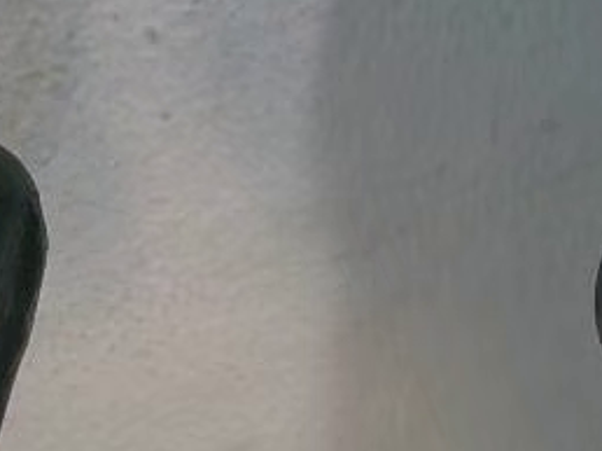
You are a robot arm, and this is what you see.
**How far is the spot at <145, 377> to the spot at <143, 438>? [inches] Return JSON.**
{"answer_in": 0.7}

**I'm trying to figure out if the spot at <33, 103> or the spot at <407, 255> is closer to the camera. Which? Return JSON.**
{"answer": "spot at <33, 103>"}

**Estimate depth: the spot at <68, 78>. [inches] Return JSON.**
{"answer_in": 6.7}

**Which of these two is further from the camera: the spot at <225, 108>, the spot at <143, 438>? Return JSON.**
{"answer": "spot at <143, 438>"}

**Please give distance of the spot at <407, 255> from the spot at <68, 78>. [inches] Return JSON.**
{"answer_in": 3.4}

